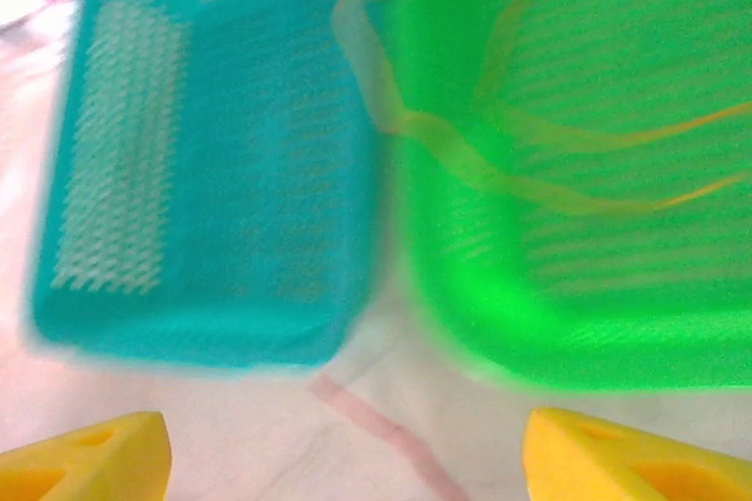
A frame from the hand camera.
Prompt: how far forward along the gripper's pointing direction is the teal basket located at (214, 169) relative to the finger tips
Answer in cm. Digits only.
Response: 35.1

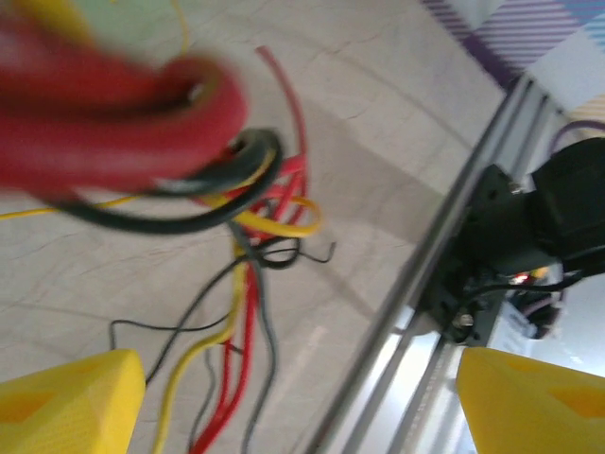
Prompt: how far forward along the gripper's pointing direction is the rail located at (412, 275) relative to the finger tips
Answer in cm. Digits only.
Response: 19.0

